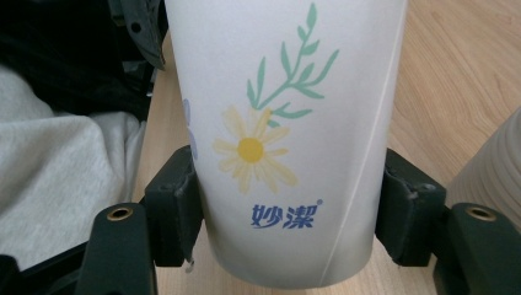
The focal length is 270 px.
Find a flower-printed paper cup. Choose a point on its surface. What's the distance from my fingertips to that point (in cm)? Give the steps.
Where the fingertips would meet: at (281, 162), depth ≈ 11.2 cm
Flower-printed paper cup: at (286, 63), depth ≈ 4.9 cm
Ahead = object depth - fingertip depth = 4.9 - 11.2 = -6.3 cm
Right of the fingertips ≈ -0.4 cm
Down from the fingertips ≈ -2.2 cm
Total distance = sqrt(ahead^2 + right^2 + down^2) = sqrt((-6.3)^2 + (-0.4)^2 + (-2.2)^2) = 6.7 cm
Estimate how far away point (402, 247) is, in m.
0.07
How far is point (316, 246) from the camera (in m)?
0.07
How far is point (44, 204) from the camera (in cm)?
19.5
